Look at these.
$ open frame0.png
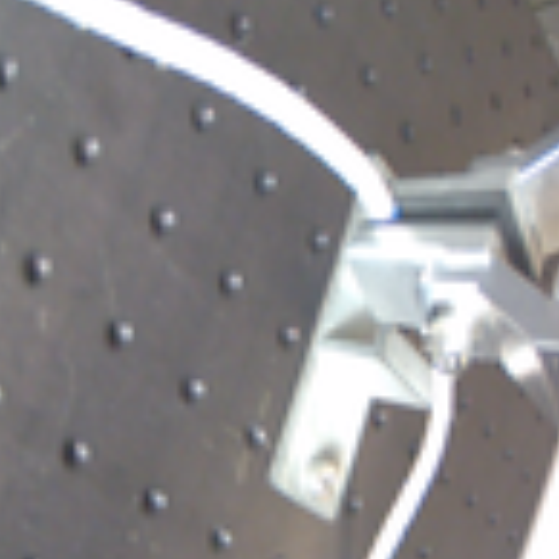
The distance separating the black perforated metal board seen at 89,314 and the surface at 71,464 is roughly 3 centimeters.
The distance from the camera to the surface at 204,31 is 16 centimeters.
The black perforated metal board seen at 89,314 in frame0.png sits 14 centimeters from the camera.
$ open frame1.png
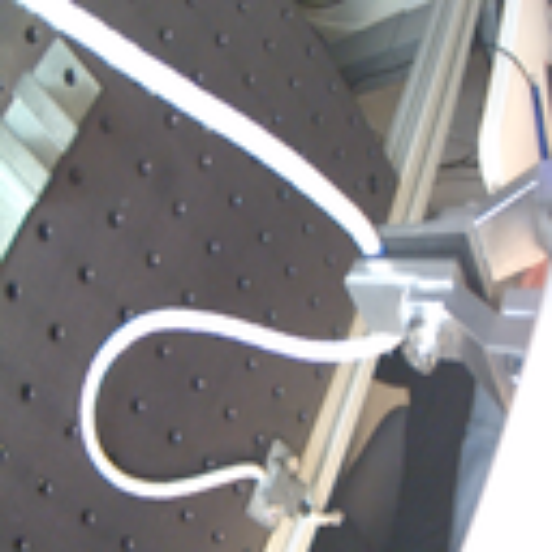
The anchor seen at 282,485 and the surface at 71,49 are 21 centimeters apart.
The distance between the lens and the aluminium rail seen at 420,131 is 39 centimeters.
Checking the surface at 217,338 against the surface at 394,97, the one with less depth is the surface at 217,338.
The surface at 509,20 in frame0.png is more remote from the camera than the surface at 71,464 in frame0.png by 13 centimeters.
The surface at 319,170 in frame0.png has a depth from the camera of 19 centimeters.
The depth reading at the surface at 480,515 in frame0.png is 26 centimeters.
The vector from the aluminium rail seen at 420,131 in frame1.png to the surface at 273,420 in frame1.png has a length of 24 centimeters.
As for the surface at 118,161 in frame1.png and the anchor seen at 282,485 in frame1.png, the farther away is the anchor seen at 282,485 in frame1.png.
